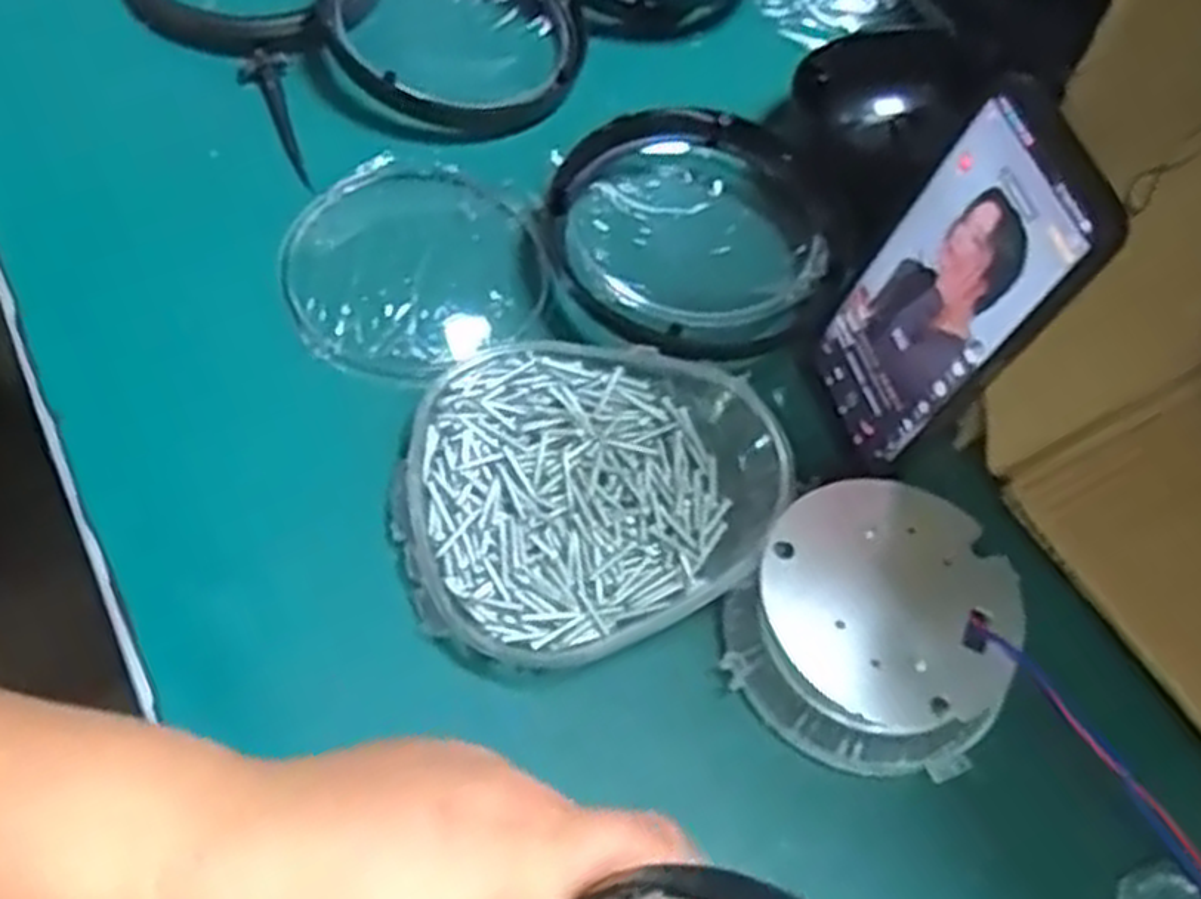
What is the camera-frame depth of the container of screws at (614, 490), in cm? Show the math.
Edge pixels: (388, 495), (791, 495)
Real span parallel to the image plane ≈ 16.4 cm
Span in pixels = 791 − 388 = 403 px
Focal length ≈ 1130 px
Distance = focal length × real span ÷ span in pixels = 1130 × 16.4 ÷ 403 = 46.0 cm
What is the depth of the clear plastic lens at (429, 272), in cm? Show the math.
Edge pixels: (279, 272), (545, 272)
Real span parallel to the image plane ≈ 12.1 cm
Span in pixels = 545 − 279 = 266 px
Distance = focal length × real span ÷ span in pixels = 1130 × 12.1 ÷ 266 = 51.4 cm
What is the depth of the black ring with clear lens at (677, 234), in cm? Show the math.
Edge pixels: (545, 234), (844, 234)
Real span parallel to the image plane ≈ 13.8 cm
Span in pixels = 844 − 545 = 299 px
Distance = focal length × real span ÷ span in pixels = 1130 × 13.8 ÷ 299 = 52.2 cm
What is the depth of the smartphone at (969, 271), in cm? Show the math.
Edge pixels: (1083, 146), (832, 407)
Real span parallel to the image plane ≈ 14.0 cm
Span in pixels = √((1083 − 832)² + (407 − 146)²) = 362 px
Distance = focal length × real span ÷ span in pixels = 1130 × 14.0 ÷ 362 = 43.7 cm
